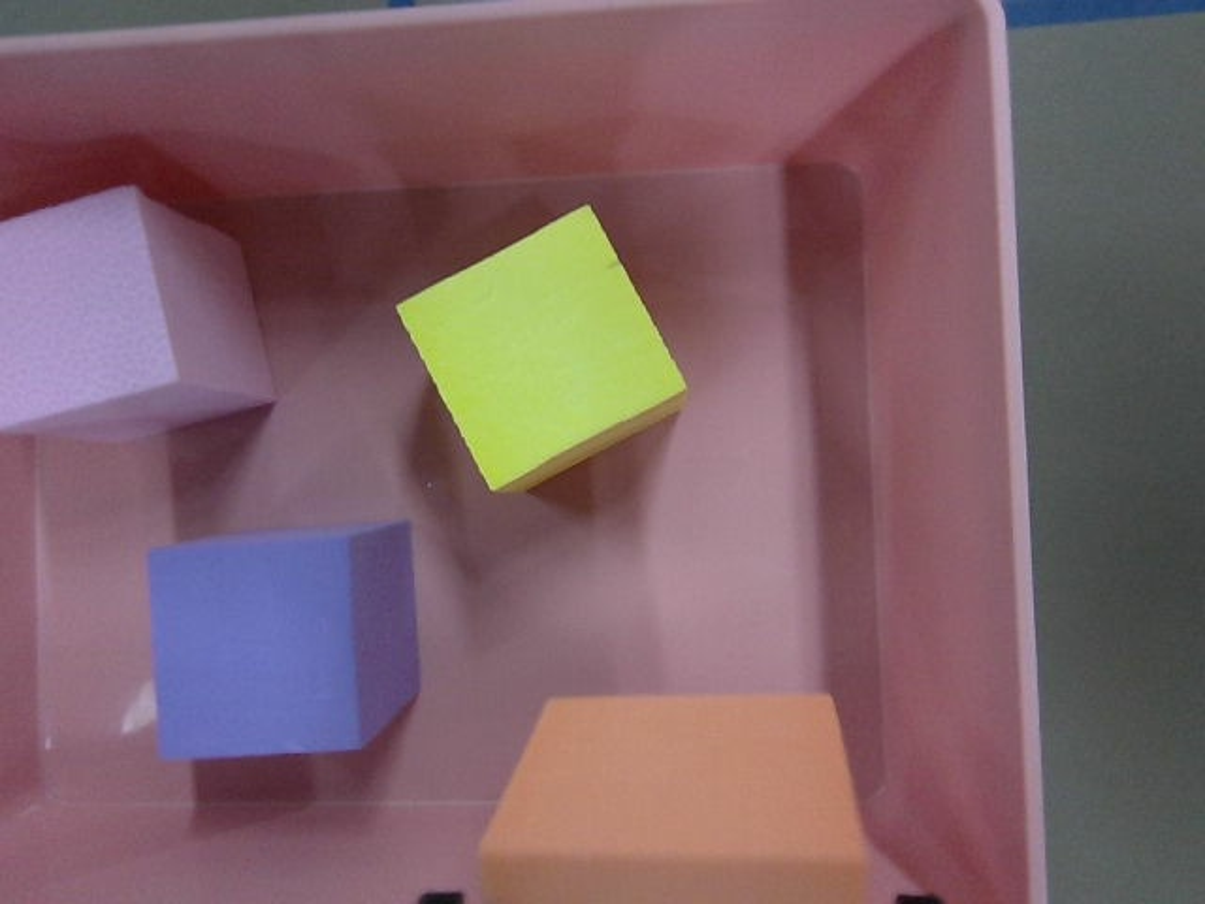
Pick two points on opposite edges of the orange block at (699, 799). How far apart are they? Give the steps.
True size: about 5.9 cm
Edge pixels: (501, 799), (853, 799)
Size in the image = 853 - 501 = 352 px
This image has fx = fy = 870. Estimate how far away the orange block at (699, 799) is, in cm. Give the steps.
Depth = focal length * true size / size in the image = 870 * 5.9 / 352 = 14.6 cm
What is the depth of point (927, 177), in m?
0.24
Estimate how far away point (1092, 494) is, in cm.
29.3
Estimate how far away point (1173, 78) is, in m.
0.29
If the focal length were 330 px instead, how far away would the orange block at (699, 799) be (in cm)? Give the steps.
Depth = focal length * true size / size in the image = 330 * 5.9 / 352 = 5.5 cm
